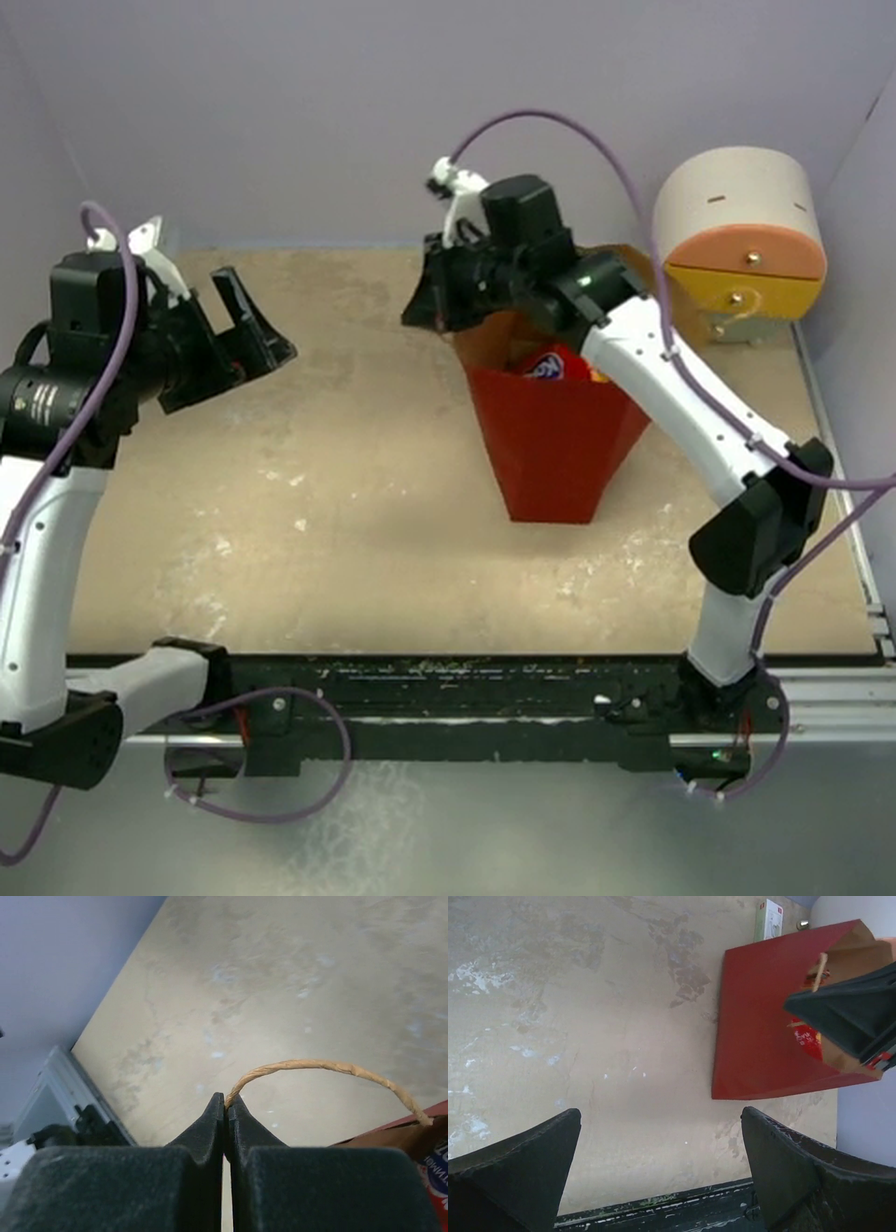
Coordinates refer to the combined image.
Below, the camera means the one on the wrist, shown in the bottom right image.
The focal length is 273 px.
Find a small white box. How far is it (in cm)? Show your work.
Location: (768, 918)
Edges: (756, 919), (782, 922)
Apparent size = √((782 - 756)² + (922 - 919)²) = 26 px
Physical size ≈ 5.9 cm
Depth = focal length × physical size / apparent size = 273 × 5.9 / 26 = 62.0 cm
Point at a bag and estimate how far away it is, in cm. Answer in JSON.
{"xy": [763, 1022], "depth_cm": 47.4}
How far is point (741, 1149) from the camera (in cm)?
61.7
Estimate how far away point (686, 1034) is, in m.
0.55
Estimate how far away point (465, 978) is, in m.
0.37
